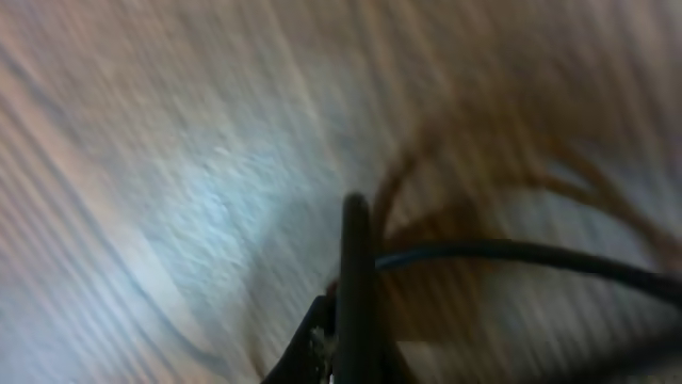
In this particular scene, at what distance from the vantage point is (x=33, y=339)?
0.435ft

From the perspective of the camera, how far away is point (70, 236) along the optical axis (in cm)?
11.3

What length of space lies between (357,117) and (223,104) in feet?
0.115

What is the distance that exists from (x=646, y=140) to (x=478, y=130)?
3.3 centimetres

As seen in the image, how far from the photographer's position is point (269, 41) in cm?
8.2

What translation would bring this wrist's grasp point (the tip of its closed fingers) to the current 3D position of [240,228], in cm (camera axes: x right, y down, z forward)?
(-2.7, -2.4, 0.2)

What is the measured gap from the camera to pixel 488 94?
0.074 m

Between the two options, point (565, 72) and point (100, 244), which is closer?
point (565, 72)

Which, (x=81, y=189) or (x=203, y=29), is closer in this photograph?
(x=203, y=29)

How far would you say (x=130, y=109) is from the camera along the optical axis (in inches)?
3.74

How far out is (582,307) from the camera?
83mm

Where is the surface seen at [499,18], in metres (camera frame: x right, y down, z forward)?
(0.032, -0.036, 0.070)

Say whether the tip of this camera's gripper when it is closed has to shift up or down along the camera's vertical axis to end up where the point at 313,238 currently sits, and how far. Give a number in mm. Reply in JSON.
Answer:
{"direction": "up", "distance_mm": 22}

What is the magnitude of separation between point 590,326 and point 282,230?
8.1 cm

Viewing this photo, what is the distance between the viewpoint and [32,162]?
10.8cm

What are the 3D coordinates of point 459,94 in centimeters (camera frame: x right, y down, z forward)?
(2.6, -2.2, 7.5)

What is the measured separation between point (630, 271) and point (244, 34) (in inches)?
4.11

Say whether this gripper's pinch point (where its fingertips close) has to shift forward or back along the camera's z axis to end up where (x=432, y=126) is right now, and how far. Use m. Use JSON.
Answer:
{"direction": "back", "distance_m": 0.017}

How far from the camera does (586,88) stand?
0.230 feet

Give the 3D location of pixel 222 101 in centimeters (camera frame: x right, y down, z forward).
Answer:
(-3.1, -2.3, 8.8)

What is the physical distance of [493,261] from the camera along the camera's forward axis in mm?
84

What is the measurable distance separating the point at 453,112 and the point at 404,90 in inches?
0.47

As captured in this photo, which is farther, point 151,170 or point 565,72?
point 151,170

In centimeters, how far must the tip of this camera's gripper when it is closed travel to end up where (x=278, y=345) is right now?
2.5

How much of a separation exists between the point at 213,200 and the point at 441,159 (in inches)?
2.43
